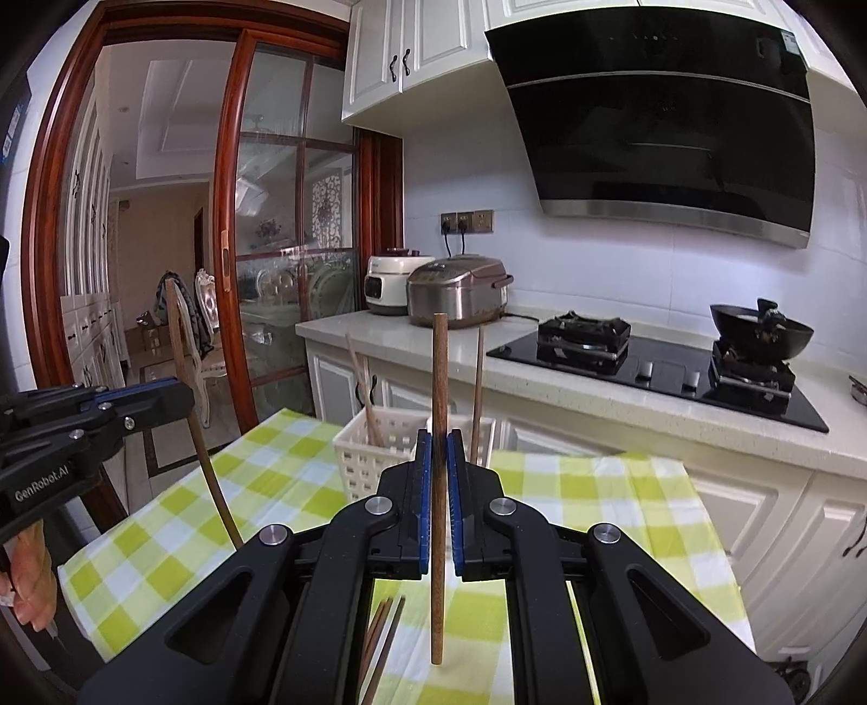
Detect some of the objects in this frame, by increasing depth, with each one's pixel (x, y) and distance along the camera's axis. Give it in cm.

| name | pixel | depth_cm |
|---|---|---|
| white plastic basket | [361, 464] | 30.5 |
| black gas stove | [570, 343] | 76.6 |
| silver rice cooker | [471, 289] | 97.4 |
| white rice cooker | [385, 281] | 117.8 |
| white chair | [205, 286] | 260.9 |

